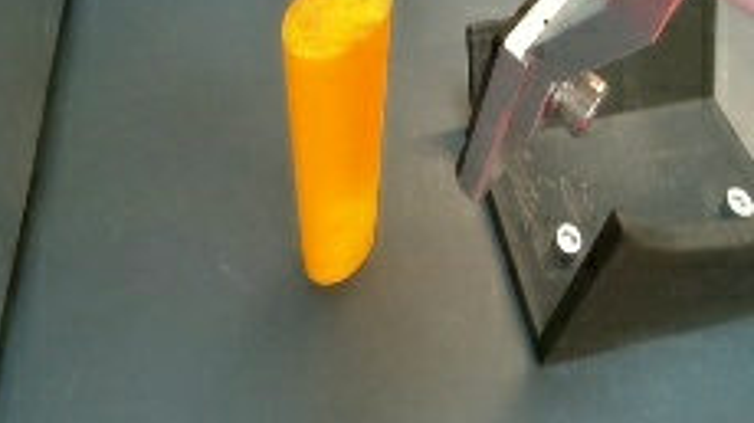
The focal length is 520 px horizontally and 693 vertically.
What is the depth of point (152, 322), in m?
0.208
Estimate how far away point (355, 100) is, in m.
0.147
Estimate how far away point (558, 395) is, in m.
0.190
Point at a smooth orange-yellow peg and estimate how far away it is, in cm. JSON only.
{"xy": [336, 34], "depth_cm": 13.8}
